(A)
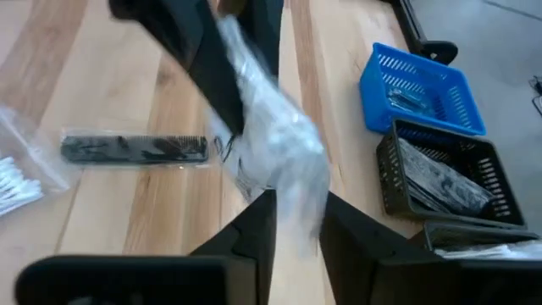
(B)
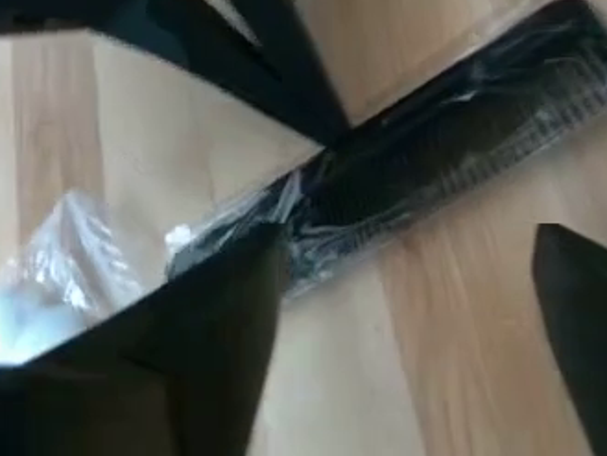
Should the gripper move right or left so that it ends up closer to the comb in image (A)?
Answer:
Left
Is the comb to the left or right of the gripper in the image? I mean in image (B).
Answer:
Right
